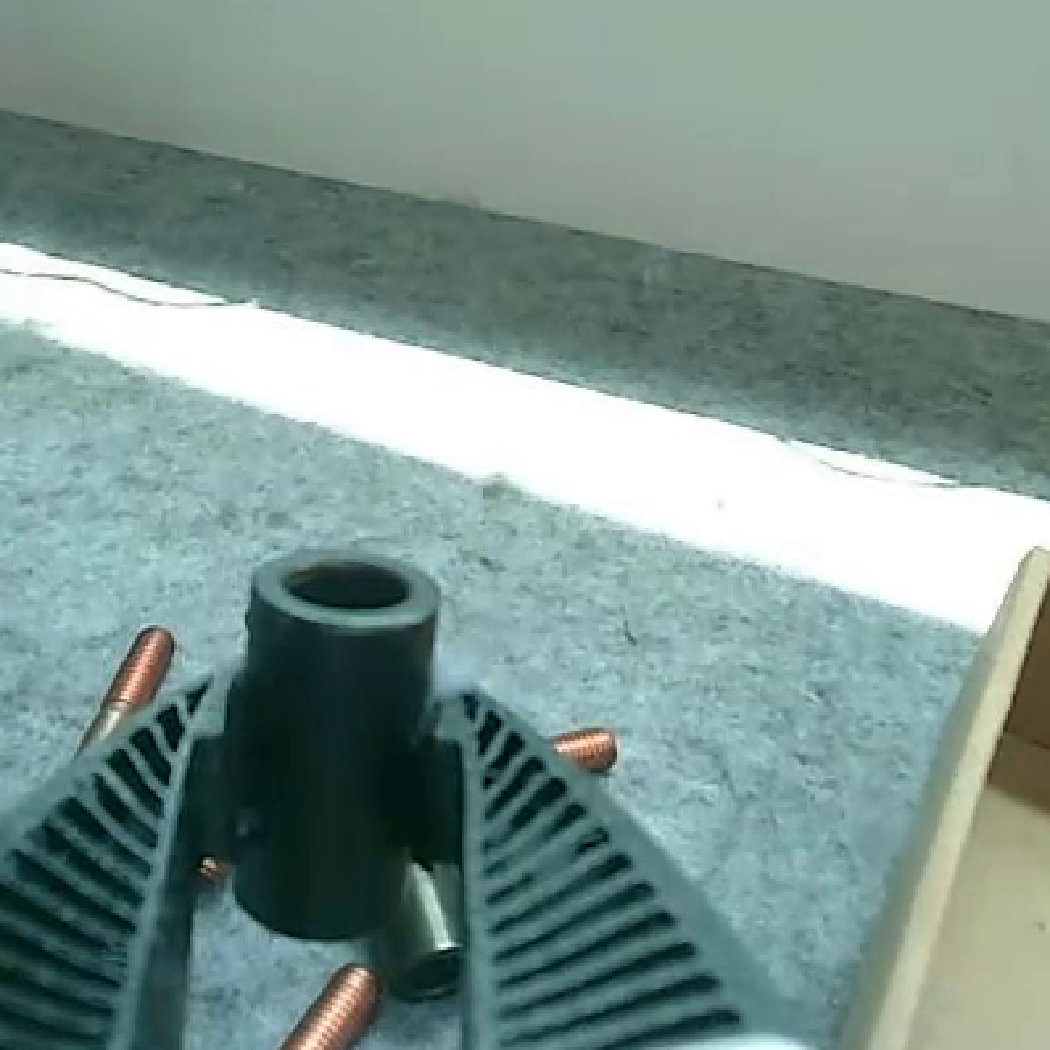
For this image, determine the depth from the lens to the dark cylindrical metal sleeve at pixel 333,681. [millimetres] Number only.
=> 114
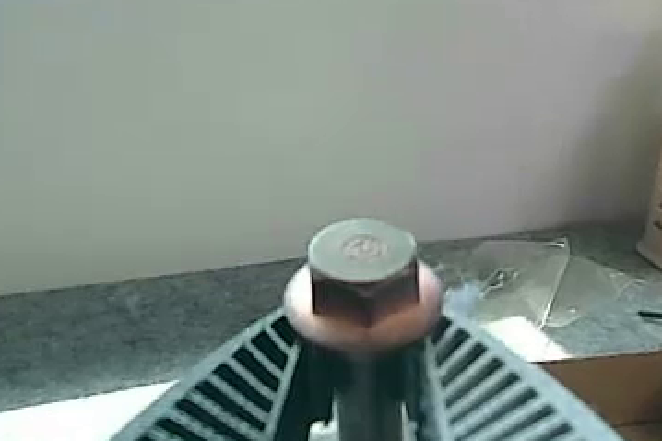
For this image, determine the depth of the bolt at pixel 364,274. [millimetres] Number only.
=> 122
